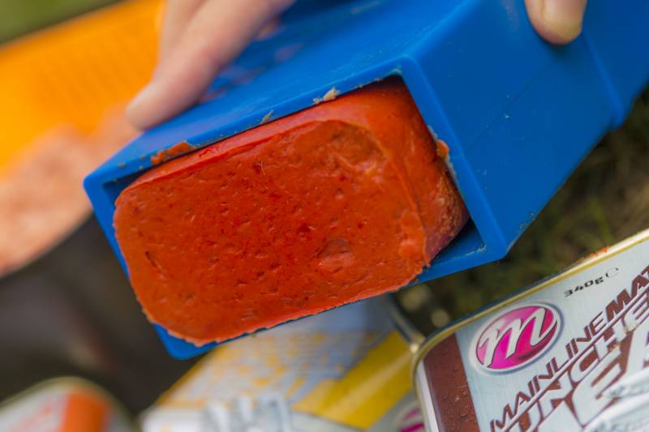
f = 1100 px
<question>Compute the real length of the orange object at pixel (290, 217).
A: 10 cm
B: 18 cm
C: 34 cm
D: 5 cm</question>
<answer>A</answer>
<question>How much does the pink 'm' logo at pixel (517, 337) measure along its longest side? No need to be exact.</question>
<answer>3 cm</answer>
